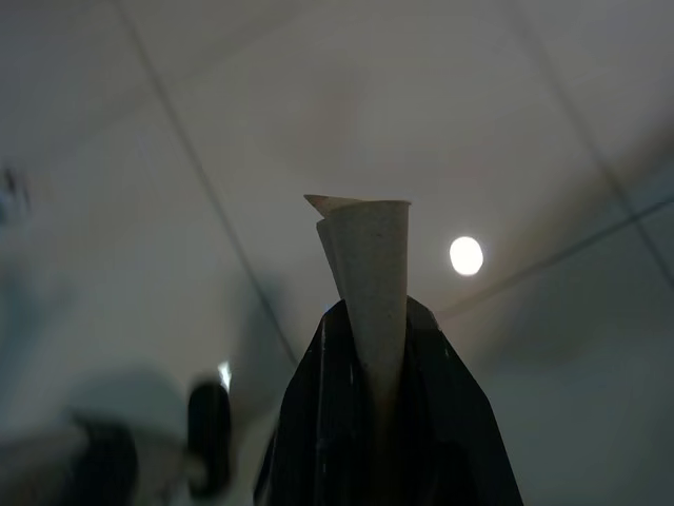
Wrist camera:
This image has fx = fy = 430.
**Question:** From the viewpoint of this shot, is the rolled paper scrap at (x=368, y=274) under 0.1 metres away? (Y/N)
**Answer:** Y

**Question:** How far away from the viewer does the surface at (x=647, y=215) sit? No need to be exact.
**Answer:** I'd say 0.68 metres.

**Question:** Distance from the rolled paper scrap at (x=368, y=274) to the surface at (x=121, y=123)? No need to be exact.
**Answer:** The distance is about 0.90 metres.

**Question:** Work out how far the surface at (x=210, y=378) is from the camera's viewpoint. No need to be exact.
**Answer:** Roughly 0.69 metres.

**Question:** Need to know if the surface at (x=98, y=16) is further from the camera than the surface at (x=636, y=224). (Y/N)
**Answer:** Y

